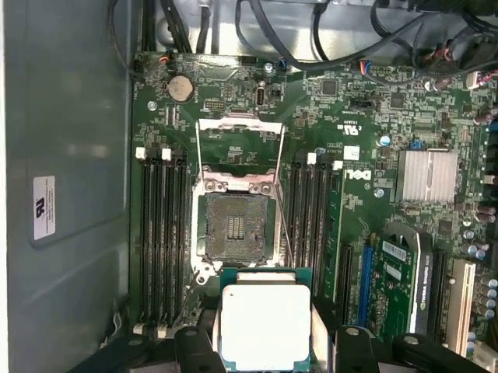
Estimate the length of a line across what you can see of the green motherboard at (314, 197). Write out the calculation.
Real size ≈ 30.2 cm
Opposite edges: (131, 189), (480, 205)
Size in pixels = sqrt((480 - 131)^2 + (205 - 189)^2) = 349 px
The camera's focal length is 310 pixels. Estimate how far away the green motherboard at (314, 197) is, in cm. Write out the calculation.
Distance = focal length * real size / size in pixels = 310 * 30.2 / 349 = 26.8 cm
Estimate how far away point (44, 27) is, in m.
0.135
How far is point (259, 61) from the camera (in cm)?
25.4
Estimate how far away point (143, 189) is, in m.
0.257
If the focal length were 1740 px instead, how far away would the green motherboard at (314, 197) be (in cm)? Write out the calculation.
Distance = focal length * real size / size in pixels = 1740 * 30.2 / 349 = 150.6 cm
